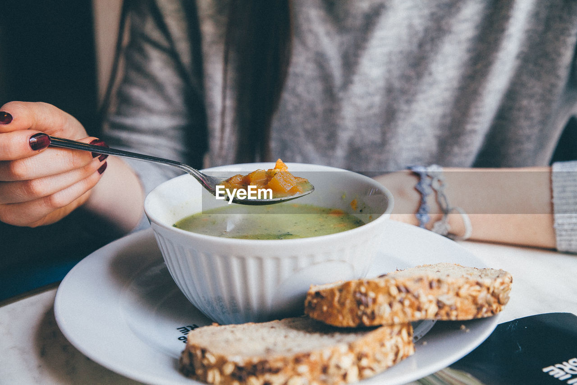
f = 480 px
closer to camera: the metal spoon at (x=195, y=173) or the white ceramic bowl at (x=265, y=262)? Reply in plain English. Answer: In this photo, of the metal spoon at (x=195, y=173) and the white ceramic bowl at (x=265, y=262), the one closer to the camera is the white ceramic bowl.
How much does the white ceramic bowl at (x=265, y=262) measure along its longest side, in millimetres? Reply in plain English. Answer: Based on the photo, the length of the white ceramic bowl at (x=265, y=262) is estimated at 111 millimetres.
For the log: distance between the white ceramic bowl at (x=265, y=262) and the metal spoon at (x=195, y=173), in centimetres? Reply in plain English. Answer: From the white ceramic bowl at (x=265, y=262) to the metal spoon at (x=195, y=173) it is 10.6 centimetres.
